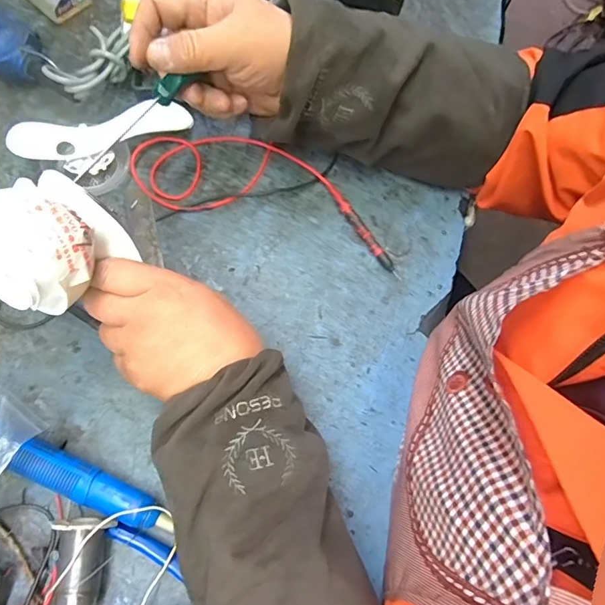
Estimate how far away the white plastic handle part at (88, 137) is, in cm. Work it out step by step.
Edges: (7, 148), (191, 116)
Real size ≈ 17.7 cm
Size in pixels = √((191 - 7)² + (148 - 116)²) = 187 px
Focal length ≈ 440 px
Depth = focal length · real size / size in pixels = 440 · 17.7 / 187 = 41.6 cm
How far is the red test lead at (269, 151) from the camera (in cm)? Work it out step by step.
Edges: (131, 176), (384, 248)
Real size ≈ 25.1 cm
Size in pixels = √((384 - 131)² + (248 - 176)²) = 263 px
Depth = focal length · real size / size in pixels = 440 · 25.1 / 263 = 42.0 cm
